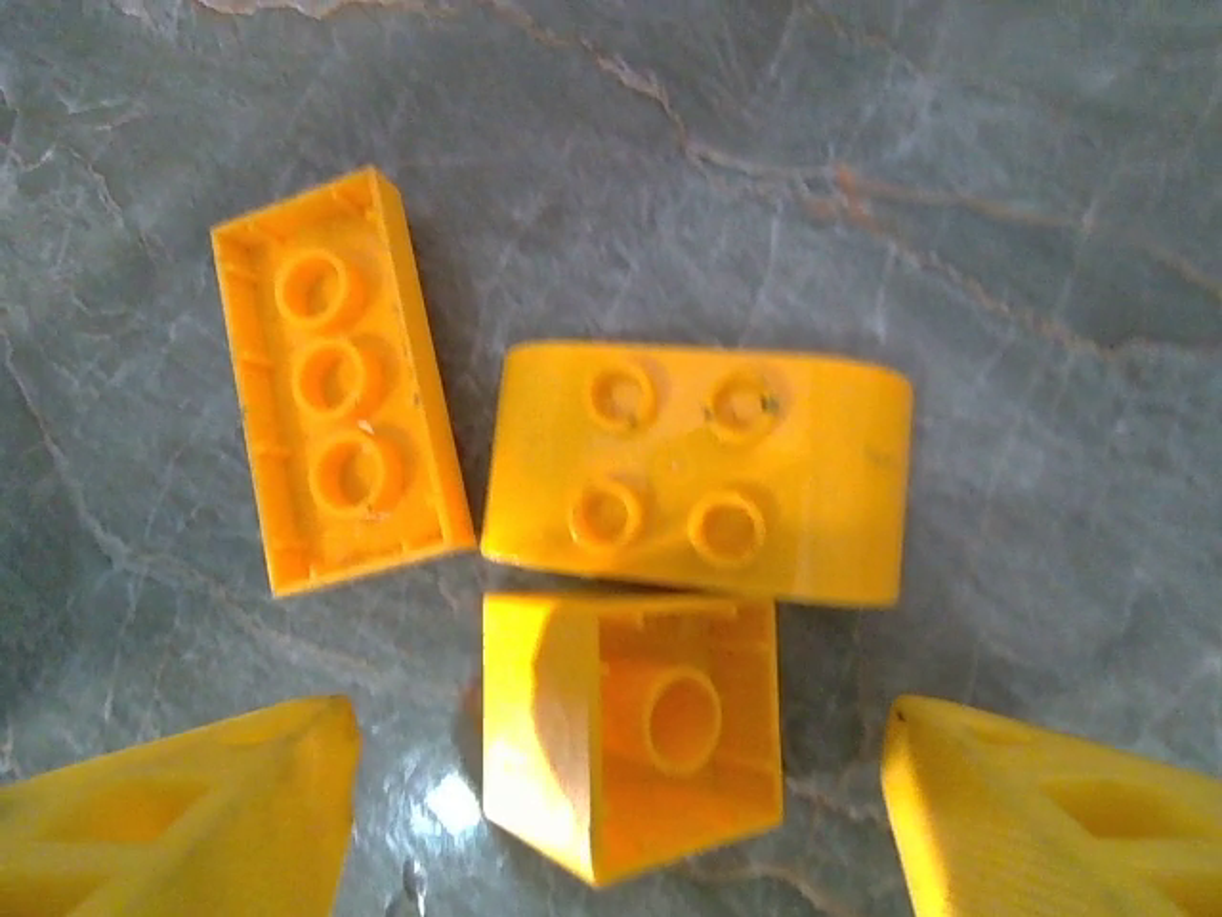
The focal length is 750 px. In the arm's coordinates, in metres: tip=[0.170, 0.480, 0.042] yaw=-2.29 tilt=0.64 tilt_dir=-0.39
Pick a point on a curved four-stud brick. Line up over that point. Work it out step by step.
Curved four-stud brick: at (697, 476)
Where the gripper would land: (621, 733)
Error right in the image ~ 0.010 m
Error up in the image ~ 0.033 m
Image right, in the arm's axes = (cos(yaw), sin(yaw)) = (cos(-2.29), sin(-2.29)) = (-0.659, -0.752)
Image up, in the arm's axes = (-sin(yaw), cos(yaw)) = (0.752, -0.659)
Move = error right * image right + error up * image up = 0.010 * (-0.659, -0.752) + 0.033 * (0.752, -0.659) = (0.018, -0.029) m
Target = tip + move = (0.170, 0.480) + (0.018, -0.029) = (0.188, 0.451) m
Distance to move = sqrt(0.018**2 + (-0.029)**2) = 0.034 m
Lined up before the move (within 0.02 m)? 0.034 >= 0.02, so no
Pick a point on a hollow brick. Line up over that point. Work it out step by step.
Hollow brick: at (631, 734)
Where the gripper would land: (621, 733)
Error right in the image ~ 0.001 m
Error up in the image ~ 0.000 m
Image right, in the arm's axes = (cos(yaw), sin(yaw)) = (cos(-2.29), sin(-2.29)) = (-0.659, -0.752)
Image up, in the arm's axes = (-sin(yaw), cos(yaw)) = (0.752, -0.659)
Move = error right * image right + error up * image up = 0.001 * (-0.659, -0.752) + 0.000 * (0.752, -0.659) = (-0.001, -0.001) m
Target = tip + move = (0.170, 0.480) + (-0.001, -0.001) = (0.169, 0.479) m
Distance to move = sqrt((-0.001)**2 + (-0.001)**2) = 0.001 m
Lined up before the move (within 0.02 m)? 0.001 < 0.02, so yes
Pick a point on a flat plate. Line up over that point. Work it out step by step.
Flat plate: at (340, 383)
Where the gripper would land: (621, 733)
Error right in the image ~ -0.051 m
Error up in the image ~ 0.051 m
Image right, in the arm's axes = (cos(yaw), sin(yaw)) = (cos(-2.29), sin(-2.29)) = (-0.659, -0.752)
Image up, in the arm's axes = (-sin(yaw), cos(yaw)) = (0.752, -0.659)
Move = error right * image right + error up * image up = -0.051 * (-0.659, -0.752) + 0.051 * (0.752, -0.659) = (0.072, 0.005) m
Target = tip + move = (0.170, 0.480) + (0.072, 0.005) = (0.242, 0.485) m
Distance to move = sqrt(0.072**2 + 0.005**2) = 0.072 m
Lined up before the move (within 0.02 m)? 0.072 >= 0.02, so no
